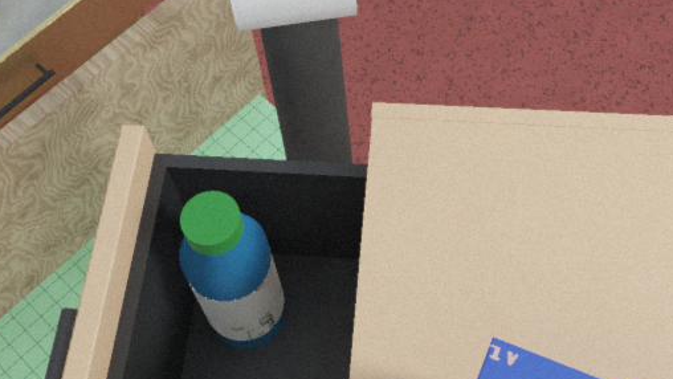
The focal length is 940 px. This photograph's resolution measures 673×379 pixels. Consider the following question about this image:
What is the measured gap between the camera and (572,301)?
1.392 ft

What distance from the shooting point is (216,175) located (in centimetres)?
51.7

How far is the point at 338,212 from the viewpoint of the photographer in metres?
0.544

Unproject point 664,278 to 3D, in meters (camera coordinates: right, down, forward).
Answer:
(0.148, 0.040, 0.427)

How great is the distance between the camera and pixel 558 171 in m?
0.455

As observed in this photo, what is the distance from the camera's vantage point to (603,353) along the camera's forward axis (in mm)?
413

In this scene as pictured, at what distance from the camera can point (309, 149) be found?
669 millimetres

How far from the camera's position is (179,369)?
0.567 metres

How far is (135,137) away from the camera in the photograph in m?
0.491

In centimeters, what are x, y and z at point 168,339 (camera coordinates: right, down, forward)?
(-9.5, 8.5, 54.0)

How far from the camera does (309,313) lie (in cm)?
58.7

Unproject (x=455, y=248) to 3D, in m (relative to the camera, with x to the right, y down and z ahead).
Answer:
(0.055, 0.027, 0.440)
